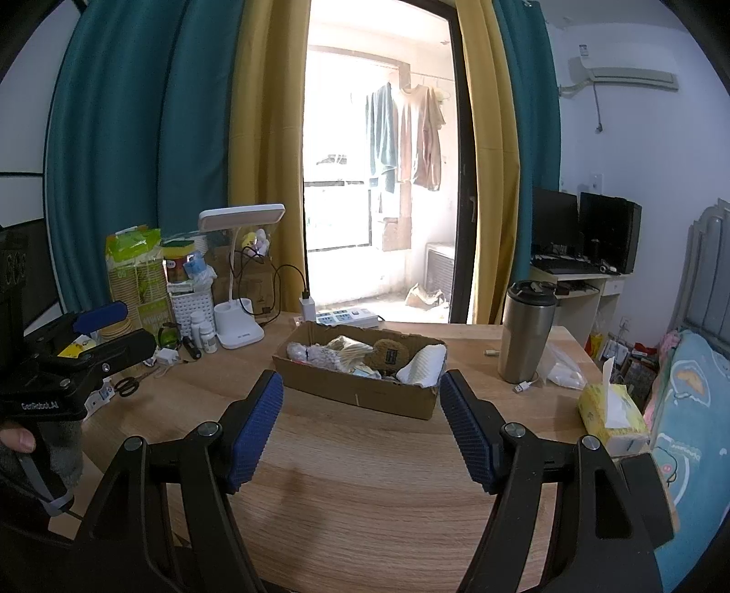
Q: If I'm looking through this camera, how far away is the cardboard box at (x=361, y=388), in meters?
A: It's about 0.379 m away.
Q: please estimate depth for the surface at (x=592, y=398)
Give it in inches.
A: Estimated at 11.3 in.
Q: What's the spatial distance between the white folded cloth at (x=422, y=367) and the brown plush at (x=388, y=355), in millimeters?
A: Best guess: 82 mm.
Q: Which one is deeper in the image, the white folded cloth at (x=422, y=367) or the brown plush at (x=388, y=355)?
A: The brown plush lies farther out.
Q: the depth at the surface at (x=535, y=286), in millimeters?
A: The depth is 392 mm.
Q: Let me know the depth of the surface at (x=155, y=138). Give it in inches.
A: It's roughly 22.2 in from the lens.
